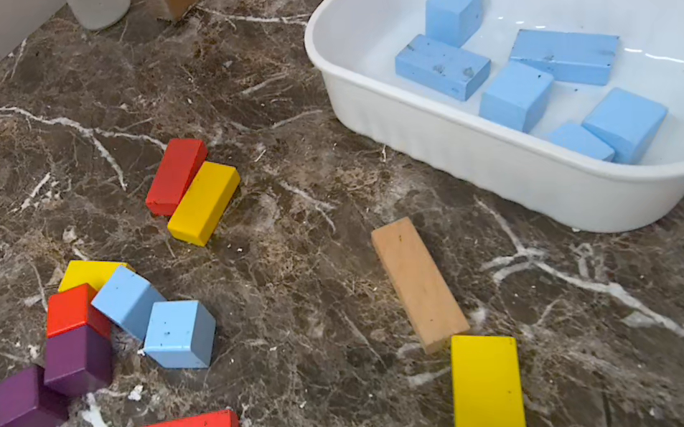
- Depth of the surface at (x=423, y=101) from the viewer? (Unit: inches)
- about 11.2 in
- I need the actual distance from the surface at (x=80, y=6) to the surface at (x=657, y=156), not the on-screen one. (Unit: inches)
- about 20.6 in
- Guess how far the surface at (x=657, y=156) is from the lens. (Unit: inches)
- about 12.5 in
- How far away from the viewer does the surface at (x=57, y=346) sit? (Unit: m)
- about 0.268 m
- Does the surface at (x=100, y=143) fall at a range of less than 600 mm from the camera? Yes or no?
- yes
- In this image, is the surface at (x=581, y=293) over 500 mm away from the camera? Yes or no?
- no
